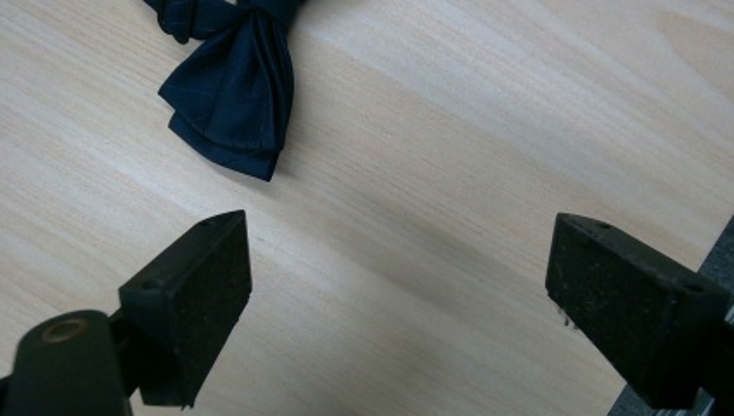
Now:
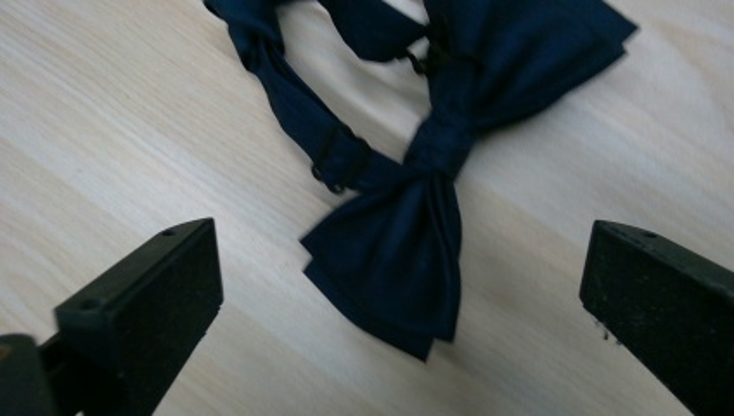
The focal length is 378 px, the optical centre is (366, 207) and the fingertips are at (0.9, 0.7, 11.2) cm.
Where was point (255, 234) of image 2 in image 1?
[126, 101]
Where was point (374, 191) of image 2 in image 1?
[213, 36]
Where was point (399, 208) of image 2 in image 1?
[235, 53]
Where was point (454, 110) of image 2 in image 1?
out of view
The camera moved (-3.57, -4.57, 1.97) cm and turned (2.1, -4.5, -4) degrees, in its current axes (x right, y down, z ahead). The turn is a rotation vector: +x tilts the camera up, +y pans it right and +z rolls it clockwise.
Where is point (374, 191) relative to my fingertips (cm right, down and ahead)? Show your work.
Same point in image 1: (213, 36)
Lens distortion: small
With the camera's turn undone = (213, 36) rotated by (-2.1, 4.5, 4) degrees = (260, 48)
Shift in y = 48 - 191 = -143 px
Pixels from centre = 48 - 207 = -159 px
Depth = (focal length * move down - pixels from centre * move ahead) / shift = (378 * (-4.57) - (-159) * 1.97) / (-143) = (-1727.46 - (-313.23)) / (-143) = -1414.23 / (-143) = 9.9 cm
Right of the camera = (x - centre x) * depth / focal length = (374 - 366) * 9.9 / 378 = 0.2 cm
Down from the camera = (y - centre y) * depth / focal length = (191 - 207) * 9.9 / 378 = -0.4 cm
Offset = (right, down, depth) - fingertips = (0.2, -0.4, 9.9) - (0.9, 0.7, 11.2) = (-0.7, -1.1, -1.3) cm
Is that point where the fingertips would close? maybe
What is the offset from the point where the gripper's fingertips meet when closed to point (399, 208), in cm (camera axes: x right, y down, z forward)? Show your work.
Same point in image 1: (235, 53)
Lens distortion: small
With the camera's turn undone = (235, 53) rotated by (-2.1, 4.5, 4) degrees = (279, 65)
Shift in y = 65 - 208 = -143 px
Pixels from centre = 65 - 207 = -142 px
Depth = (focal length * move down - pixels from centre * move ahead) / shift = (378 * (-4.57) - (-142) * 1.97) / (-143) = (-1727.46 - (-279.74)) / (-143) = -1447.72 / (-143) = 10.1 cm
Right of the camera = (x - centre x) * depth / focal length = (399 - 366) * 10.1 / 378 = 0.9 cm
Down from the camera = (y - centre y) * depth / focal length = (208 - 207) * 10.1 / 378 = 0.0 cm
Offset = (right, down, depth) - fingertips = (0.9, 0.0, 10.1) - (0.9, 0.7, 11.2) = (0.0, -0.7, -1.1) cm
Is that point where the fingertips would close? yes
